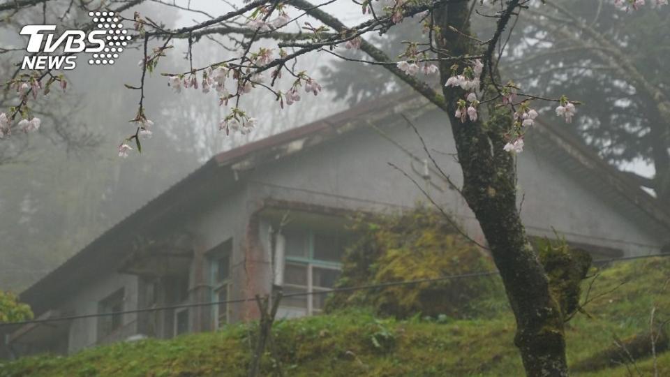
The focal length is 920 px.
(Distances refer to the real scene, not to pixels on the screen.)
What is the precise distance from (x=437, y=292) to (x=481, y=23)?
11626 mm

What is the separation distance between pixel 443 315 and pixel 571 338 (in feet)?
8.05

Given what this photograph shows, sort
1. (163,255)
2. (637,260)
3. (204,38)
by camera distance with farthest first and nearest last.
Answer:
(204,38), (163,255), (637,260)

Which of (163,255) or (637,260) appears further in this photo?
(163,255)

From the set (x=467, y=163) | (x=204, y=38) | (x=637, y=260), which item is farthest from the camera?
(x=204, y=38)

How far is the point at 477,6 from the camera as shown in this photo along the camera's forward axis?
23516mm

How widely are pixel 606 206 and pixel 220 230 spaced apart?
9006 mm

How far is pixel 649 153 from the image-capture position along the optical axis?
24.1 metres

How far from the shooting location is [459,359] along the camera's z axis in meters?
11.5

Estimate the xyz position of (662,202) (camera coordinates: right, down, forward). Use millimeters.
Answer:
(7602, 316, 21359)

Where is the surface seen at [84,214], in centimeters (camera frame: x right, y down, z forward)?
(-1030, 107, 3781)

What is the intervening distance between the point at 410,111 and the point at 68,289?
11245 mm

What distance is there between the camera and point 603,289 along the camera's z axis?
14.6 metres

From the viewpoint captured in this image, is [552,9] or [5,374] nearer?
[5,374]

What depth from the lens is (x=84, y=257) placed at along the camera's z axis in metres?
21.9

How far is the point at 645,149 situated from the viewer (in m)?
24.1

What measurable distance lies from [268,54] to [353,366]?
19.5 ft

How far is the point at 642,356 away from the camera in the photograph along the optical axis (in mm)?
10094

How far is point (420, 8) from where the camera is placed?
6254mm

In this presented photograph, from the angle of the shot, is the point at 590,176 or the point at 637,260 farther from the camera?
the point at 590,176

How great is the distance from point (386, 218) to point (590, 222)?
19.5 ft

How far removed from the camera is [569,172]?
2120 centimetres

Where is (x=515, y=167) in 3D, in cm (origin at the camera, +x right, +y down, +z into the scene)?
(139, -16, 709)
